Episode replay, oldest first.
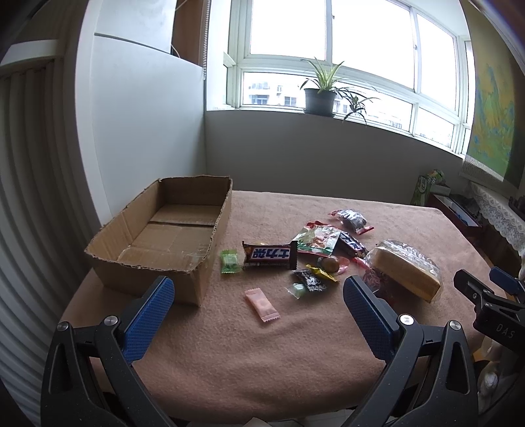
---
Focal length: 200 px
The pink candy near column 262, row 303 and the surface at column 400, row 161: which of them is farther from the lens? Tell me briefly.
The more distant is the surface at column 400, row 161.
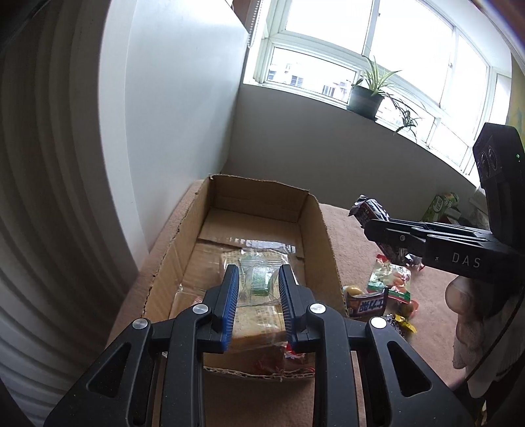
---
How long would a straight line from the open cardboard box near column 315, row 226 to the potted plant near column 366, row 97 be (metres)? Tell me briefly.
That's roughly 0.663m.
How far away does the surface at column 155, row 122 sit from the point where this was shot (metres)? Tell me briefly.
Around 0.194m.
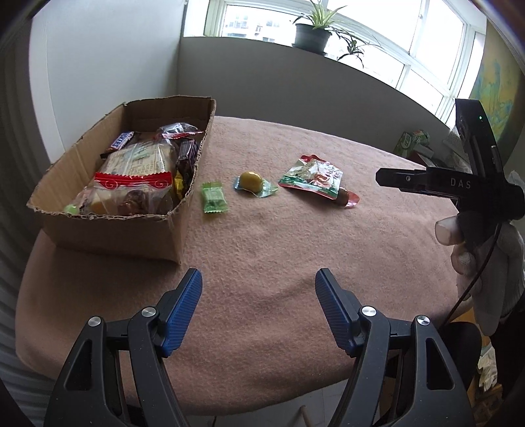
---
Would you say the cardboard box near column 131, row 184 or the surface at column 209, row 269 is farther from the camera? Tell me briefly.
The surface at column 209, row 269, it's more distant.
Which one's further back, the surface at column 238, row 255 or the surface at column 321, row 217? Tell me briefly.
I'd go with the surface at column 321, row 217.
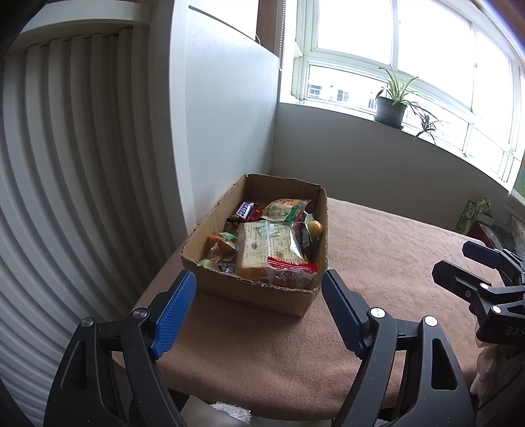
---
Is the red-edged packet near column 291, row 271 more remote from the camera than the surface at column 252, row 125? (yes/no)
No.
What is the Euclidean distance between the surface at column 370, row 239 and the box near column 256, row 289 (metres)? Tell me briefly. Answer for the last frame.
It's about 0.272m.
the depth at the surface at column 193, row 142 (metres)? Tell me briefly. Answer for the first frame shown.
Approximately 0.697m.
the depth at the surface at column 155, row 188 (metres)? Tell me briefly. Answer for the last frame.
Around 0.300m.
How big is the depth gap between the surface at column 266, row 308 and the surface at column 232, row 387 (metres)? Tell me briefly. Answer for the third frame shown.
Depth difference is 0.045m.
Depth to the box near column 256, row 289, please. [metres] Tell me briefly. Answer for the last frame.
0.198m.
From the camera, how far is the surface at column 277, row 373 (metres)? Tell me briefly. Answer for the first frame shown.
I'd say 0.146m.
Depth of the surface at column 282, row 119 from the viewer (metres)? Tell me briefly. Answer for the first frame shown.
Estimated at 0.761m.
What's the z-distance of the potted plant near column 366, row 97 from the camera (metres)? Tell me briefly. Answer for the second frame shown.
Close to 0.592m.
